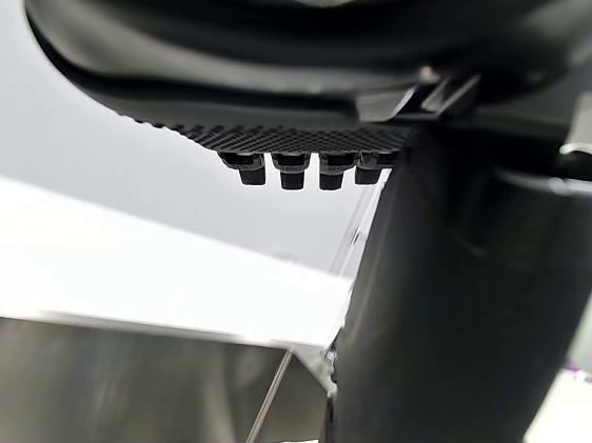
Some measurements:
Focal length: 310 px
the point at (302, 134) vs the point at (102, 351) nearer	point at (302, 134)
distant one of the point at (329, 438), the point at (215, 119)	point at (329, 438)
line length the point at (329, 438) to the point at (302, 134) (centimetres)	8.7
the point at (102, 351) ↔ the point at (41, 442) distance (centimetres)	10.2
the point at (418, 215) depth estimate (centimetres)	5.3
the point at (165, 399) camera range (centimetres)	38.9
